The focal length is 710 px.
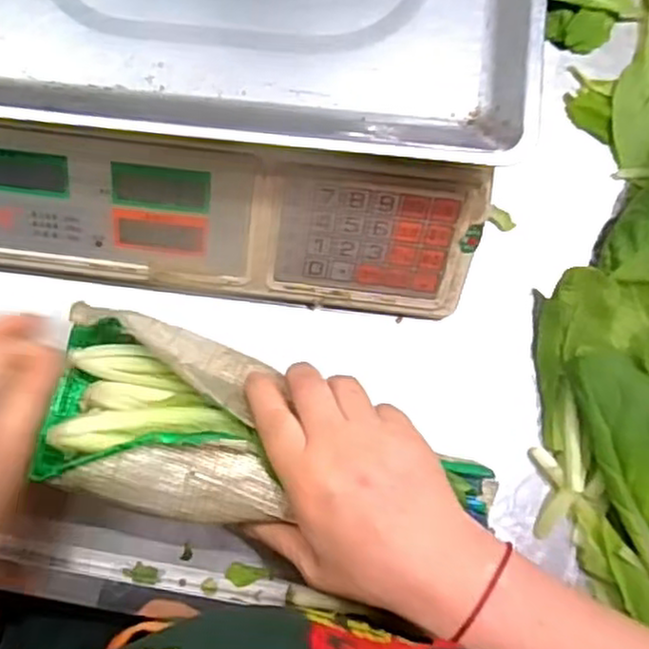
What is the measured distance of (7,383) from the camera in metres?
0.35

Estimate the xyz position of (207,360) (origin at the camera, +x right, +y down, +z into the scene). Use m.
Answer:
(-0.070, 0.020, 0.409)

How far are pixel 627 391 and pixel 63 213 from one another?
35.5cm

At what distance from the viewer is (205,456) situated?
38.6 centimetres

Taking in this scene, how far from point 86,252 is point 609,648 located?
348mm

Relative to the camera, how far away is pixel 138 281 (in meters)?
0.45

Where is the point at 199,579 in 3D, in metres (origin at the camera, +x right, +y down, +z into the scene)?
(-0.081, 0.159, 0.441)

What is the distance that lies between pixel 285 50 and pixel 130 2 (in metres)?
0.09

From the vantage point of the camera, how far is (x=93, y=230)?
427 millimetres

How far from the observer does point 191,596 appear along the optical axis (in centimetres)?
43.9

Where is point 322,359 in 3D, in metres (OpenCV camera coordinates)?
(-0.008, 0.041, 0.871)

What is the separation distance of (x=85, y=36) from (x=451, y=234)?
0.23 meters

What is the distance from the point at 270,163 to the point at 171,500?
195 millimetres

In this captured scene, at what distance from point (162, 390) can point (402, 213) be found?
17.3cm

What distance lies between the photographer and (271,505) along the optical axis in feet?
1.27

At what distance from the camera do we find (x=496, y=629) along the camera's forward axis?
13.15 inches

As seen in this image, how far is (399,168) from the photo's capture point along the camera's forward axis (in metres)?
0.40

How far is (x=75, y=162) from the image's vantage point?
0.40m
